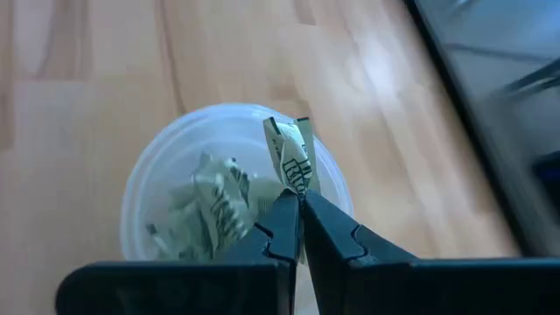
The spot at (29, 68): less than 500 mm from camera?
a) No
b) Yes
b)
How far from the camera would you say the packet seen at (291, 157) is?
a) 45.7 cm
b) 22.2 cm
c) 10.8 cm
c)
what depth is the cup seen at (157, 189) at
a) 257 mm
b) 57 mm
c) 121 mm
c)
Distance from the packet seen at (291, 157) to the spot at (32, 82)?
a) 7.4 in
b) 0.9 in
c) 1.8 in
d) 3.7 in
a)
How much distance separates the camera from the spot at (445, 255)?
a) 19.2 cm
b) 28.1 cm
b)
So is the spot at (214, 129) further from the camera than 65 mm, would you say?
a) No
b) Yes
b)
